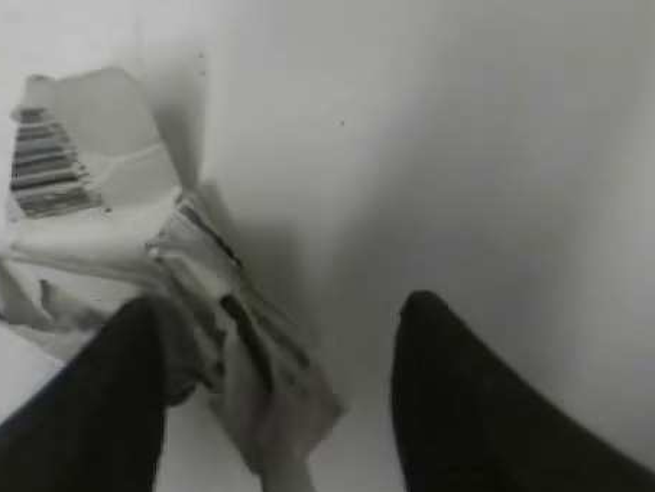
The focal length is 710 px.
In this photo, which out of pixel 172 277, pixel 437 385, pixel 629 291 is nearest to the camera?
pixel 437 385

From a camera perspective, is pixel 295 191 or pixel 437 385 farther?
pixel 295 191

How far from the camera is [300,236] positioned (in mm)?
144

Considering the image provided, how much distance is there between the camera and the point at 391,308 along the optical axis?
15.0cm

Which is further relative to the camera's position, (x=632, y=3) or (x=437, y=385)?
(x=632, y=3)

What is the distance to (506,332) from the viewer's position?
6.09 inches

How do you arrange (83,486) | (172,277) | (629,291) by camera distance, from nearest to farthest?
(83,486), (172,277), (629,291)

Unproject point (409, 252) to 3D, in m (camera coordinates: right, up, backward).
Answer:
(0.017, -0.001, -0.148)

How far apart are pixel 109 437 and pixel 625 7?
12.3cm

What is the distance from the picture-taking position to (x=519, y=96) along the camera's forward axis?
0.468ft

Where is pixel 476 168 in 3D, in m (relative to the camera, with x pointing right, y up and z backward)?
(0.030, 0.016, -0.145)

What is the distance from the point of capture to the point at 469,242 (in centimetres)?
14.9

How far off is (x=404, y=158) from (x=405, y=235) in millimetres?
16

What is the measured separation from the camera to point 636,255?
15.4 cm

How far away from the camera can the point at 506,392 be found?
0.296ft

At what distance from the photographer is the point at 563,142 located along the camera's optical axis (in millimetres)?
146

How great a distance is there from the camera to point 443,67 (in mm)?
140

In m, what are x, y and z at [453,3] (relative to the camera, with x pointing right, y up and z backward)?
(0.024, 0.047, -0.137)

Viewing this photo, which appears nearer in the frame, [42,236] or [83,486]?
[83,486]

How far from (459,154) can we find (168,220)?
0.06 metres

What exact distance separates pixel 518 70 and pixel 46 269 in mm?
101

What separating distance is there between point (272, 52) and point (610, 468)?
9.3cm
